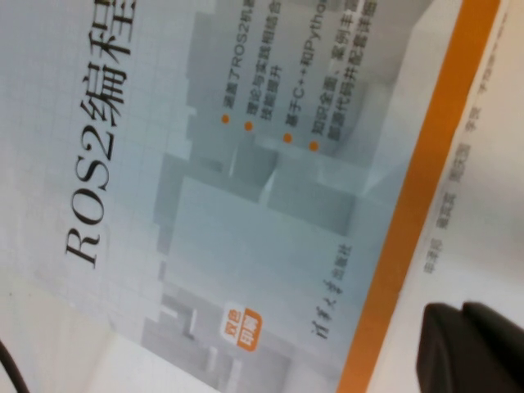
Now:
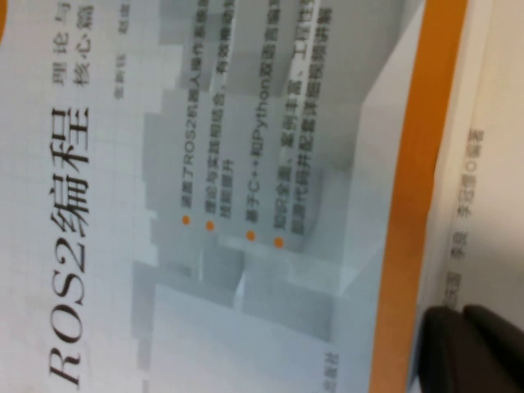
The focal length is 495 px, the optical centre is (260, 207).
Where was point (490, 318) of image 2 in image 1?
on the gripper
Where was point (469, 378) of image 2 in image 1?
on the gripper
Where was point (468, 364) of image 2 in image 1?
on the gripper
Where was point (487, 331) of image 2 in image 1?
on the gripper
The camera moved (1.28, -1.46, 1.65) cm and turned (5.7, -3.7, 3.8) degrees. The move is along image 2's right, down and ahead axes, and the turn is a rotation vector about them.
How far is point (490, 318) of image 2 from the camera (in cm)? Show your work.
In image 1: it moves with the camera, so can't triangulate
Estimated depth ≈ 10.6 cm
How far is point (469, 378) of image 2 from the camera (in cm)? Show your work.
In image 1: it moves with the camera, so can't triangulate
Estimated depth ≈ 8.3 cm
